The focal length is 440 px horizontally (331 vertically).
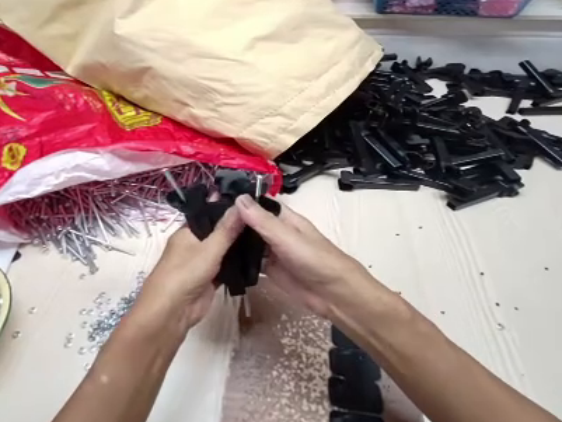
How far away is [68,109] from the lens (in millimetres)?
560

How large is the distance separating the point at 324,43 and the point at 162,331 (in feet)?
1.651

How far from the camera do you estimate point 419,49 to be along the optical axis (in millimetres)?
848

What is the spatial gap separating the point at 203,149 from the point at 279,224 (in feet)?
0.676

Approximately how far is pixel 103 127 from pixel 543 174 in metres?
0.602

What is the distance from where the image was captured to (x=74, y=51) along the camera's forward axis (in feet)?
2.033

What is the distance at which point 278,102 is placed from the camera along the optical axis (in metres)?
0.534

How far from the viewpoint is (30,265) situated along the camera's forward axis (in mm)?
510

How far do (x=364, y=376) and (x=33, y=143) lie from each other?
466 mm

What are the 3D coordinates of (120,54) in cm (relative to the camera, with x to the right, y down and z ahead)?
(-22.0, -27.8, 53.9)

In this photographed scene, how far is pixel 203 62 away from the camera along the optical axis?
0.522m

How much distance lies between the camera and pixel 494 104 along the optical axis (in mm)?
797

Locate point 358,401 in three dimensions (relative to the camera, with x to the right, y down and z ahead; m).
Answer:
(0.053, 0.188, 0.433)

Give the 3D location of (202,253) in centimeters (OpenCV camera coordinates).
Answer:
(-6.1, 4.1, 35.1)

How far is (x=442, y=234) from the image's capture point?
59.3 cm

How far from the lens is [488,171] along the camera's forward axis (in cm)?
63.5

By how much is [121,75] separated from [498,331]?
58.0cm
